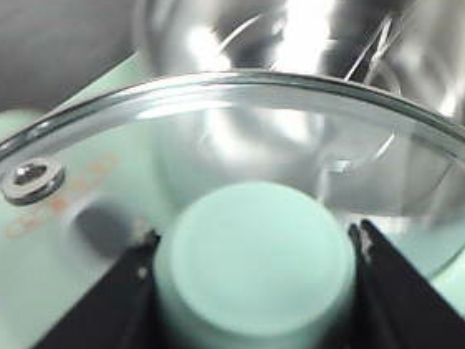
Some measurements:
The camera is thirty-six centimetres above the work surface.
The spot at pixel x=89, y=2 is zero centimetres above the work surface.
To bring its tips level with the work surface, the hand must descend twenty-four centimetres.
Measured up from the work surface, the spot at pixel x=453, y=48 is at nine centimetres.
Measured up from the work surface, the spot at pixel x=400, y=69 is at seven centimetres.
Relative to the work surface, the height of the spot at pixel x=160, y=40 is thirteen centimetres.
